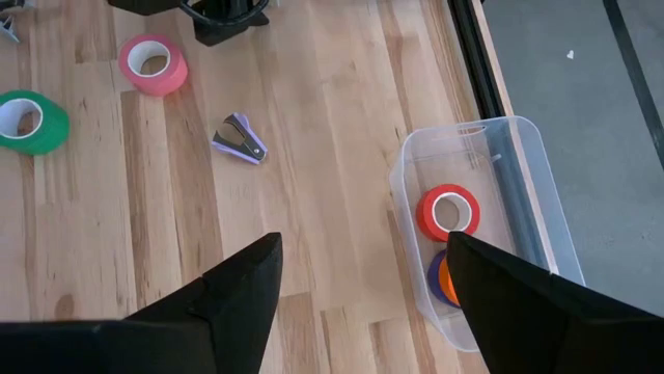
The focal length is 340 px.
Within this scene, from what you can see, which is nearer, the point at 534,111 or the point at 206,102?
the point at 206,102

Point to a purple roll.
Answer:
(444, 275)

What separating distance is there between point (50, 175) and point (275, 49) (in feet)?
0.92

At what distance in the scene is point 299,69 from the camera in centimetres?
39.9

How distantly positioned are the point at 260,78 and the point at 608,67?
1.72m

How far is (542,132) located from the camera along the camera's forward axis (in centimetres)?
135.5

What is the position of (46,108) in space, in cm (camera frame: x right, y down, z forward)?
(-29.7, -8.1, 33.7)

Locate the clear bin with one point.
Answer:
(488, 229)

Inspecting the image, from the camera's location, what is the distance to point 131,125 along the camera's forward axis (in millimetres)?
366

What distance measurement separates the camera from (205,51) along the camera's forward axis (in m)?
0.39

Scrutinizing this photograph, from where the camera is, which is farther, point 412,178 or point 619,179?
point 619,179

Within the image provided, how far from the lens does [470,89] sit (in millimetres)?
415

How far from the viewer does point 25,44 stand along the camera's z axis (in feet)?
1.22

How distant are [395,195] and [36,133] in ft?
1.22

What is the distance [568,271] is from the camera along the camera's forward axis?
30.9 cm

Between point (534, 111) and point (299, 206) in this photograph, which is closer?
point (299, 206)

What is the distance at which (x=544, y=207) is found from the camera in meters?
0.33

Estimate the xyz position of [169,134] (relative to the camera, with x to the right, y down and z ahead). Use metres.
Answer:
(-0.187, -0.060, 0.369)

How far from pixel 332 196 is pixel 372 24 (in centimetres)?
22.7
